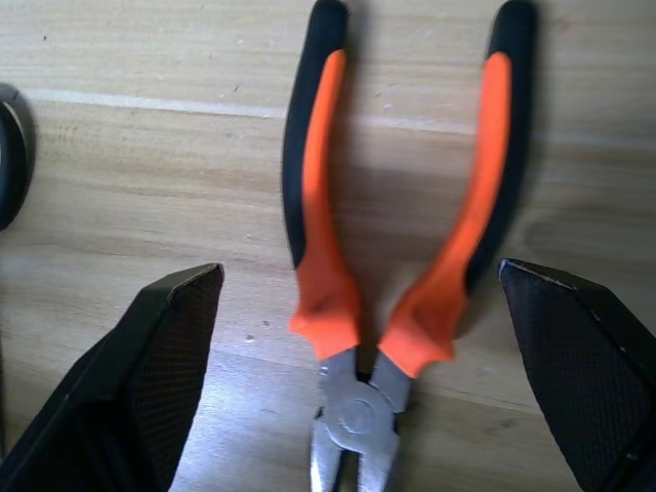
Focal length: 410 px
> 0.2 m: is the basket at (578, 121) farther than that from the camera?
The camera can't see the basket from here.
> Which of these is closer to the viewer: the surface at (384, 427) or the surface at (167, 55)?
Closer: the surface at (384, 427)
> How far from the camera would you say the orange-and-black pliers at (437, 285) is? Report lengths in metres.
0.107 m from the camera.
> In this picture, how far from the camera is the surface at (623, 169)? Report lengths in metres.
Depth: 0.112 m.
